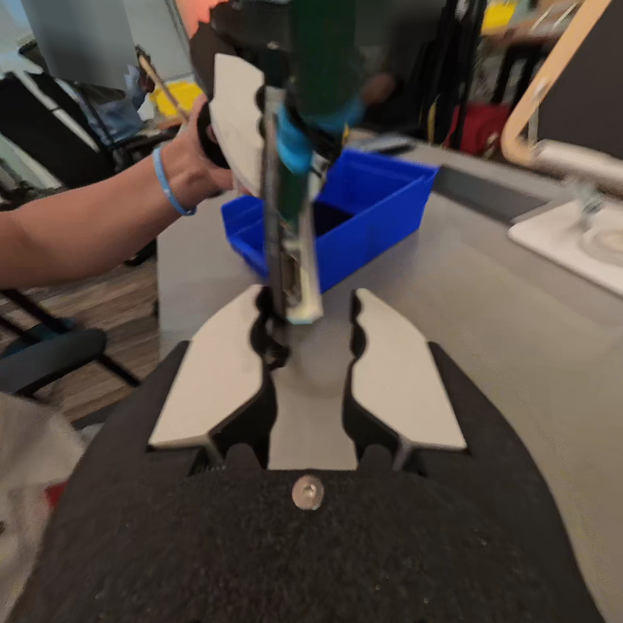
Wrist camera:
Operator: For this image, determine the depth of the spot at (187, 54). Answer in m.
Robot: 3.194 m
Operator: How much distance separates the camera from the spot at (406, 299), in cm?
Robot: 36.6 cm
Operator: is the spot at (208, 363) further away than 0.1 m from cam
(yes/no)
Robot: no
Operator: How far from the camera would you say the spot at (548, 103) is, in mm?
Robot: 313 mm
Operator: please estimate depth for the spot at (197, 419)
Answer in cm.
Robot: 6.5 cm
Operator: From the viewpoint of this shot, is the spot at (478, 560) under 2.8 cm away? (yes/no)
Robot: no
